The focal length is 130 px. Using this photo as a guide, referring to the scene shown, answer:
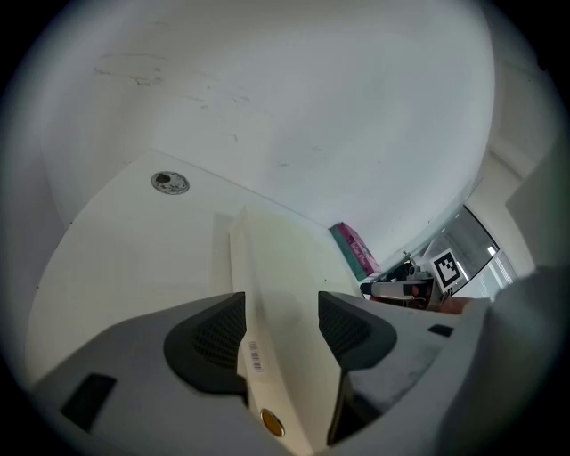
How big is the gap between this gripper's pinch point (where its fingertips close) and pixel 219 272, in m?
0.109

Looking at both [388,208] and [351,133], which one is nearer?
[351,133]

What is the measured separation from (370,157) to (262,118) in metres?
0.342

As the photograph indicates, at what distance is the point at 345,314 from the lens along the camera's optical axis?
6.1 cm

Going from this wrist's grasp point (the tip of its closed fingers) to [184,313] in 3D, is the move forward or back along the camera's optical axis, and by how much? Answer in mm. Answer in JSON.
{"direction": "back", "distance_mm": 61}

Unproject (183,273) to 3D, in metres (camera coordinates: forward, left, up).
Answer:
(0.129, 0.119, -0.054)

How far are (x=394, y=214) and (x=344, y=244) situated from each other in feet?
1.503

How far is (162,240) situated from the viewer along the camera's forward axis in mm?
135

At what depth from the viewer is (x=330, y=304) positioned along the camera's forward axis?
0.076 metres

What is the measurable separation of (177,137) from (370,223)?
820 millimetres

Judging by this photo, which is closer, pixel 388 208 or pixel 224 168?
pixel 224 168

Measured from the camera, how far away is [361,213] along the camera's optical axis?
560 mm

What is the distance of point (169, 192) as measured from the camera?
17.8 cm

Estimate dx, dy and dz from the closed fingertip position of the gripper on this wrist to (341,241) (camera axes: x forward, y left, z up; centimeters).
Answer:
(41.1, -21.9, -0.3)

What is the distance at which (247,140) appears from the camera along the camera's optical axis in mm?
256

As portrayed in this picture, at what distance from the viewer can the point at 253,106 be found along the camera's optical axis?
209 millimetres

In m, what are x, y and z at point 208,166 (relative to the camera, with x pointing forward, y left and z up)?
(0.271, 0.178, 0.144)

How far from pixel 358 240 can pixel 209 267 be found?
0.563 metres

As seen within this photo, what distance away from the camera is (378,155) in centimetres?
35.4

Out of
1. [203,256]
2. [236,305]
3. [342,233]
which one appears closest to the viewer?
[236,305]

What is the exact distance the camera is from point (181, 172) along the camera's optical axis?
0.221 meters

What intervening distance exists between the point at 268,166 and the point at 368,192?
40.1 cm

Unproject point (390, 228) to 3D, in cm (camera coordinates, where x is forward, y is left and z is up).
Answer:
(78.5, -71.8, -0.4)

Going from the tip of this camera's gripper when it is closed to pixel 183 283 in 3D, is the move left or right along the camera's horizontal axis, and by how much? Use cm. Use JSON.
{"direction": "left", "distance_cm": 12.3}

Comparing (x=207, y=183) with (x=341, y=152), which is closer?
(x=207, y=183)

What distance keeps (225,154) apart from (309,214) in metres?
0.328

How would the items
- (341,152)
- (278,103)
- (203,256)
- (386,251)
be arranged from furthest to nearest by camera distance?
(386,251), (341,152), (278,103), (203,256)
